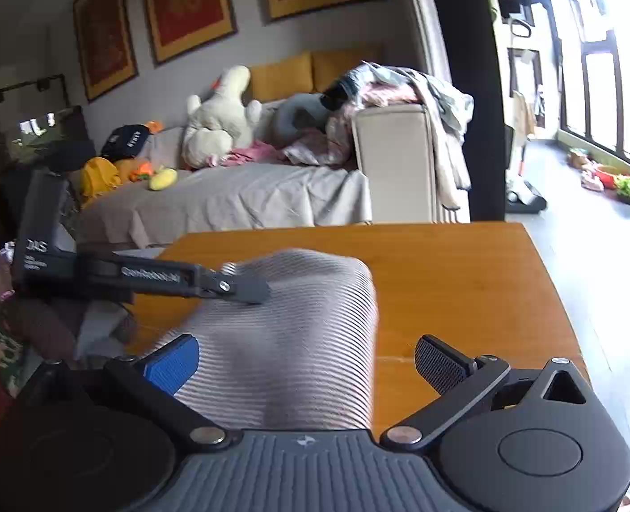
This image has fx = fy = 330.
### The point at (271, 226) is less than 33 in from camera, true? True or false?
False.

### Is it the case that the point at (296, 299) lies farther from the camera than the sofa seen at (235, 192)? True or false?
False.

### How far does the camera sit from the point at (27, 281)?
Its depth is about 15.5 cm.

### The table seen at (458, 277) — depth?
33.7 cm.

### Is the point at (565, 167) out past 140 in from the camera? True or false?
False.

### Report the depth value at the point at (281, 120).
The point at (281, 120) sits about 155.6 cm away.

